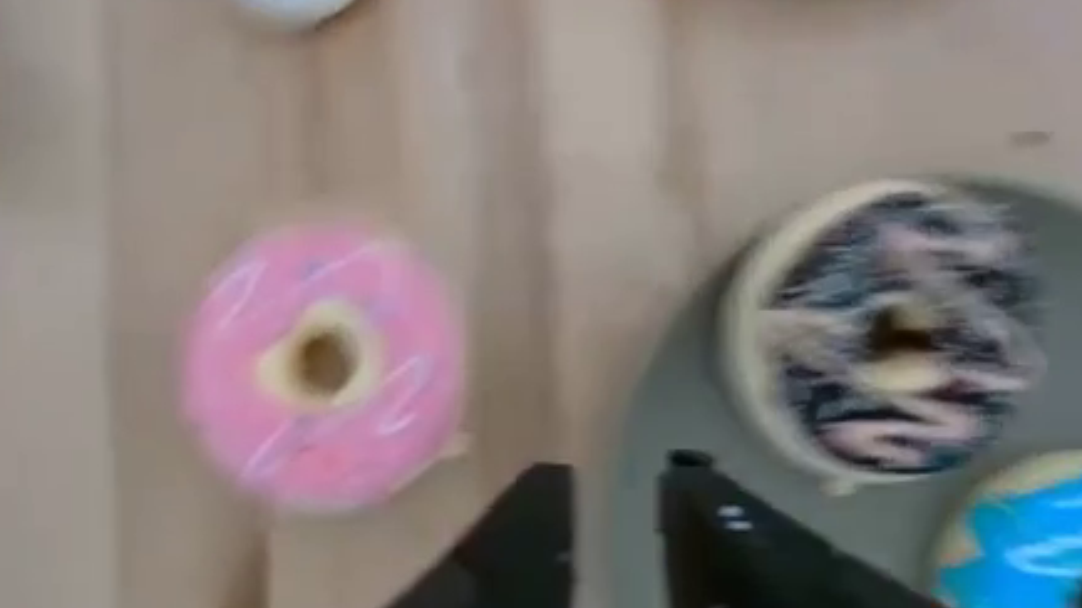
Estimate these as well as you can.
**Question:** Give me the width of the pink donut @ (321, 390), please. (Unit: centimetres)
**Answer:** Best guess: 7.6 cm.

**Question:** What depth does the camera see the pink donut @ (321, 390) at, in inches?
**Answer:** Approximately 9.3 in.

